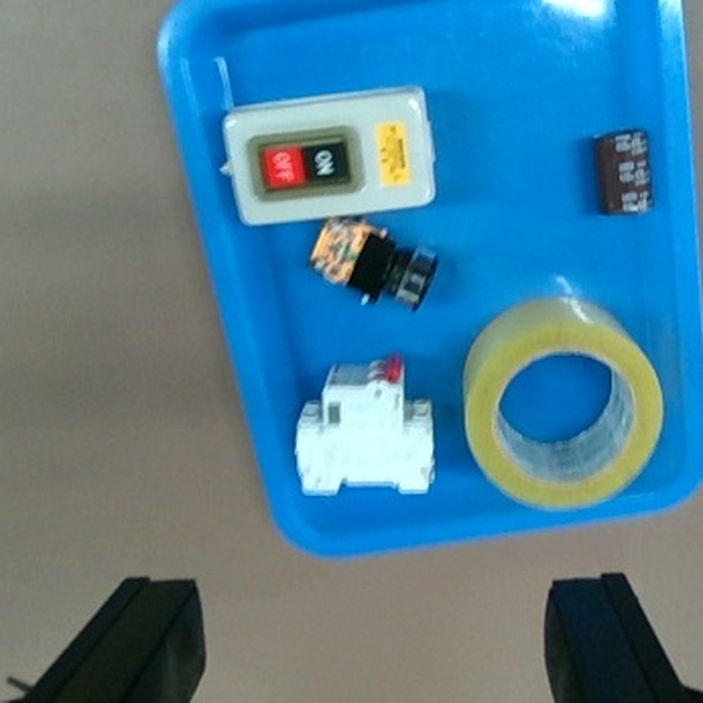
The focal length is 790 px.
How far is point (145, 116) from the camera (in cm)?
42.9
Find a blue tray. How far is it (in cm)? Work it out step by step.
Position in the image: (537, 33)
Endpoints: (214, 276), (692, 203)
Size in the image = √((692 − 214)² + (276 − 203)²) = 484 px
Actual size ≈ 26.1 cm
Depth = focal length × actual size ÷ size in the image = 790 × 26.1 ÷ 484 = 42.6 cm
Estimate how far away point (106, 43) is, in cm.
41.7
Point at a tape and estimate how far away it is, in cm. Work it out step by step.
Position in the image: (573, 474)
Endpoints: (563, 297), (563, 506)
Size in the image = 506 − 297 = 209 px
Actual size ≈ 12.0 cm
Depth = focal length × actual size ÷ size in the image = 790 × 12.0 ÷ 209 = 45.4 cm
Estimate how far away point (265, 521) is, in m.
0.510
